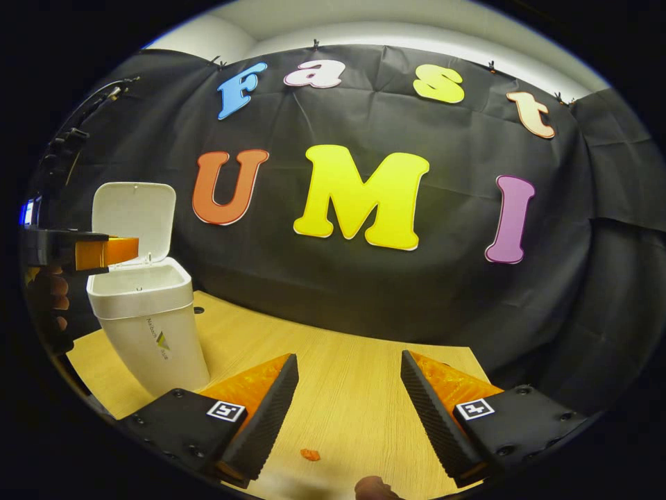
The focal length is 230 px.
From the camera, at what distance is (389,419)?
0.320m

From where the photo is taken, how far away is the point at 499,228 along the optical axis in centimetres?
51.8

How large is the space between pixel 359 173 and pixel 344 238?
220mm

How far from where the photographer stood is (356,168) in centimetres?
61.1

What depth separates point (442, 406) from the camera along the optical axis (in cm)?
6.6

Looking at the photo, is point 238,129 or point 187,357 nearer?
point 187,357

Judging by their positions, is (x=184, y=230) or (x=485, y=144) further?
(x=184, y=230)

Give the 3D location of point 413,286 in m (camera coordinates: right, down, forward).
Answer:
(0.234, 0.120, 0.610)

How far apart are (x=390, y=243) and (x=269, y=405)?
57.1 cm

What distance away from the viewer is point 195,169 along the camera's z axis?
74.7cm

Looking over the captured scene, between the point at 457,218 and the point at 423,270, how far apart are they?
0.643ft

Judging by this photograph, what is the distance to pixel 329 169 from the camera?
0.623 metres

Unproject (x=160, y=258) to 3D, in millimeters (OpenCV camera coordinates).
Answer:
(-431, 20, 433)

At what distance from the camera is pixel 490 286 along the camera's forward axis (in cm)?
55.2

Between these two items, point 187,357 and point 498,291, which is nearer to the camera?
point 187,357

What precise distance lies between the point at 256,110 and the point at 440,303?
1.029 meters

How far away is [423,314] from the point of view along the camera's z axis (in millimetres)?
624

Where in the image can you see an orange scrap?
(309, 455)

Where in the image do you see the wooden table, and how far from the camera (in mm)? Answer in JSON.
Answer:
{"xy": [349, 375], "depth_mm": 470}
